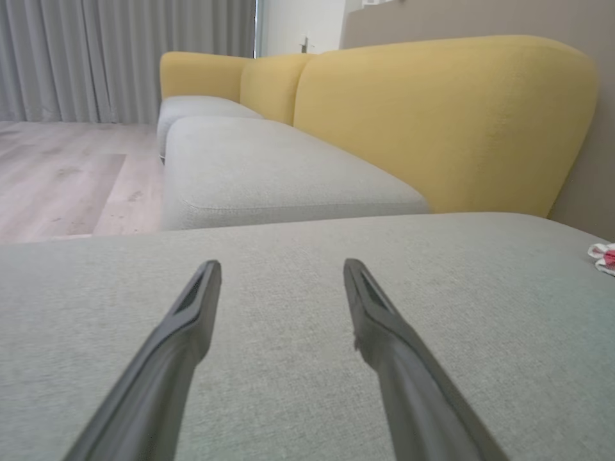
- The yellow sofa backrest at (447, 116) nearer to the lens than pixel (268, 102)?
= Yes
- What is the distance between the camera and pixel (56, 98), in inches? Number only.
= 107.5
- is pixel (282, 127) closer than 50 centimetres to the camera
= No
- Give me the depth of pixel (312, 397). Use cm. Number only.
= 17.1
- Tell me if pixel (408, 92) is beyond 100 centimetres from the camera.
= No
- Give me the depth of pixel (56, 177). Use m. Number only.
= 1.483
